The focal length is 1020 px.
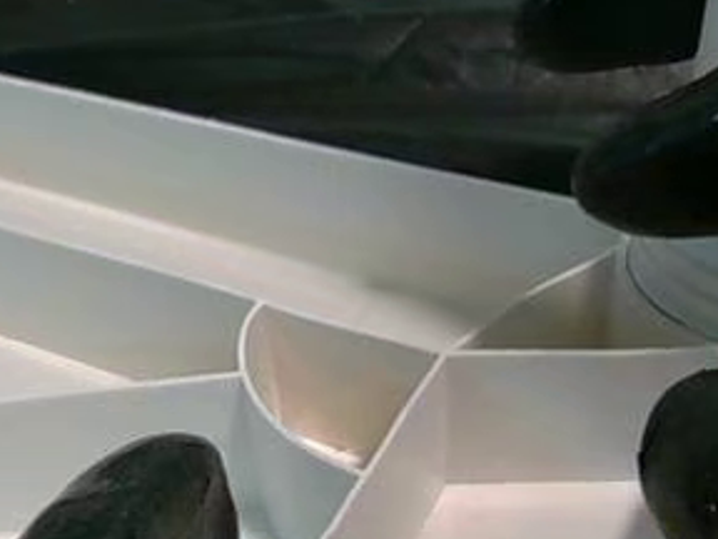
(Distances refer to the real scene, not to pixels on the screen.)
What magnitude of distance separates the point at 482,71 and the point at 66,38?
0.399 feet

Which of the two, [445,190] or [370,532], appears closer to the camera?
[370,532]

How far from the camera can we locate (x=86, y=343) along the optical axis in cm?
19.3

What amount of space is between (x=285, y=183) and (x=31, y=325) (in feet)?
0.189

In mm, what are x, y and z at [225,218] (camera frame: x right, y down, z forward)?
(-28, -10, 219)

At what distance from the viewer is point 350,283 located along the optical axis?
21.2cm

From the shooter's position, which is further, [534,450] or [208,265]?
[208,265]

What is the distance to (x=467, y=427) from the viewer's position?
166mm

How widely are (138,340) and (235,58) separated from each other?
0.125 meters

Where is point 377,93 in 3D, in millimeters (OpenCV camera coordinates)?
(5, -47, 279)

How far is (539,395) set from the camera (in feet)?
0.534

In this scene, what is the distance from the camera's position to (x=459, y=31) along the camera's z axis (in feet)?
1.008

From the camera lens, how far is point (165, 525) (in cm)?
8.1

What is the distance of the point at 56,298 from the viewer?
0.194m

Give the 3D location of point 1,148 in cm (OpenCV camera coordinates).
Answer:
(-8.3, -2.8, 23.9)

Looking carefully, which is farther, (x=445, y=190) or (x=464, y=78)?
(x=464, y=78)

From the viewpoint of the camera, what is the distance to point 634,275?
171 mm

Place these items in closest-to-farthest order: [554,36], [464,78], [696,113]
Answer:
[696,113] → [554,36] → [464,78]

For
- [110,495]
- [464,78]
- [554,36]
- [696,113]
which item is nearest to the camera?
[110,495]

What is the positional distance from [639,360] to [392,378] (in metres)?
0.040

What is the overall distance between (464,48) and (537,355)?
6.21 inches

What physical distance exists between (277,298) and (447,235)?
3.6cm

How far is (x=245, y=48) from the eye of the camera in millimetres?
298
